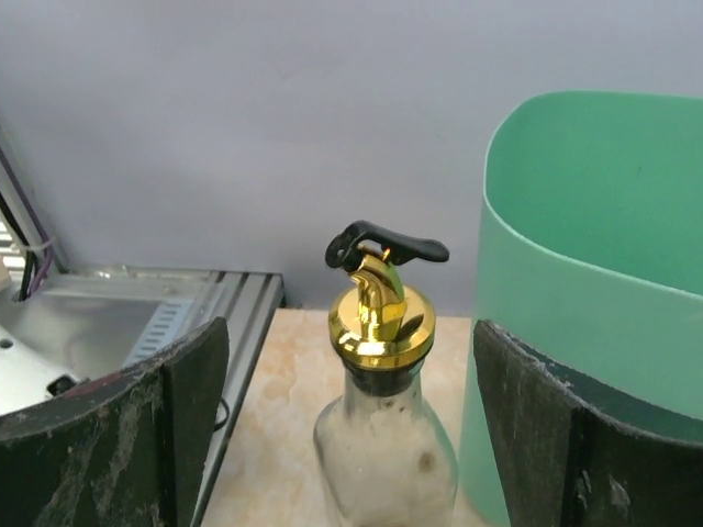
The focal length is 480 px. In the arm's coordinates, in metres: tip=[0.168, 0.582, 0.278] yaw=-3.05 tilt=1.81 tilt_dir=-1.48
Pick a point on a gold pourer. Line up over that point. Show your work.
Gold pourer: at (382, 318)
Going straight down, the gripper lands at: (351, 332)
Gap right in the picture ≈ 0.010 m
Gap up in the picture ≈ 0.001 m
Picture right, in the arm's axes = (cos(yaw), sin(yaw)) = (cos(-3.05), sin(-3.05)) = (-0.996, -0.091)
Picture up, in the arm's axes = (-sin(yaw), cos(yaw)) = (0.091, -0.996)
Move = gap right × picture right + gap up × picture up = 0.010 × (-0.996, -0.091) + 0.001 × (0.091, -0.996) = (-0.010, -0.002) m
New position = tip + move = (0.168, 0.582) + (-0.010, -0.002) = (0.158, 0.580) m
Length of the move = √((-0.010)² + (-0.002)²) = 0.010 m
Lined up before moving (within 0.02 m)? 0.010 < 0.02, so yes
